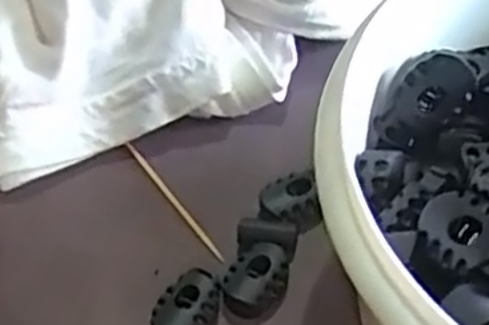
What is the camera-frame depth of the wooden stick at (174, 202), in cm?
26.8
